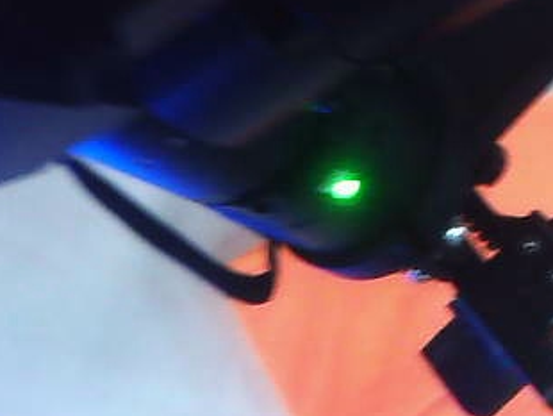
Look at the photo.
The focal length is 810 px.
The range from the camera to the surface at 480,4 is 0.130 meters.
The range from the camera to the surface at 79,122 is 0.128 meters.
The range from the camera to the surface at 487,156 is 0.214 meters.
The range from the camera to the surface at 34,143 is 0.126 meters.
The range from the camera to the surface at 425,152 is 0.198 meters.
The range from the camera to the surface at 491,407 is 0.220 meters.
